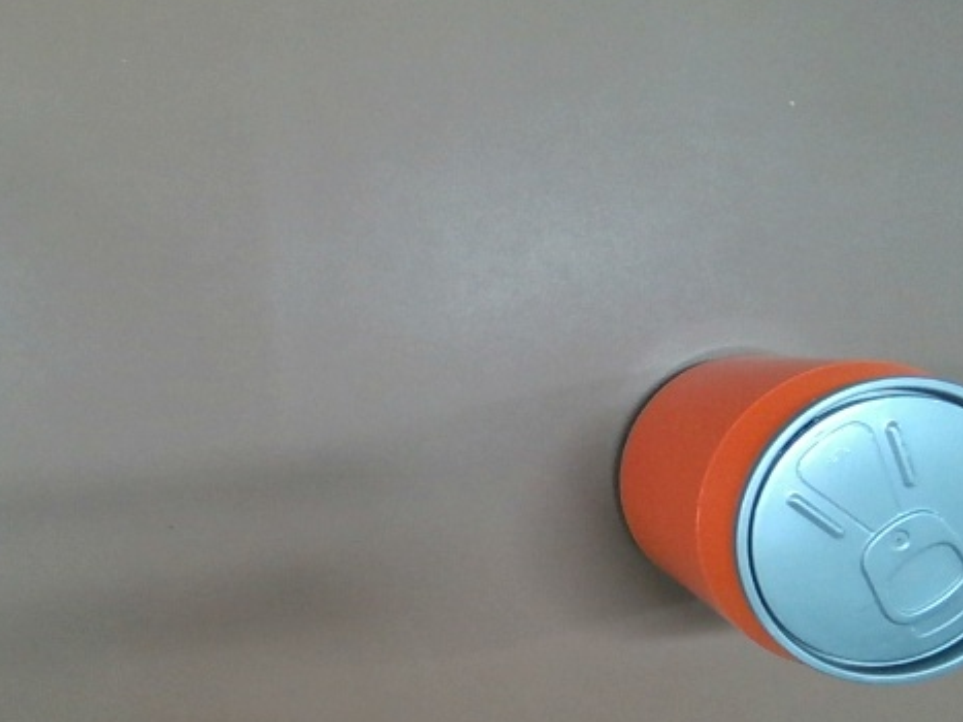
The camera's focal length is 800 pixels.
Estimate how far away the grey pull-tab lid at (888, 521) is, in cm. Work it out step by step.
True span ≈ 16.2 cm
Edge pixels: (888, 380), (888, 679)
Apparent span = 679 - 380 = 299 px
Distance from the camera = focal length * true span / apparent span = 800 * 16.2 / 299 = 43.3 cm
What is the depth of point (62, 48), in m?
0.58
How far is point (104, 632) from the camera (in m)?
0.65
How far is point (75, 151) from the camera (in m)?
0.59
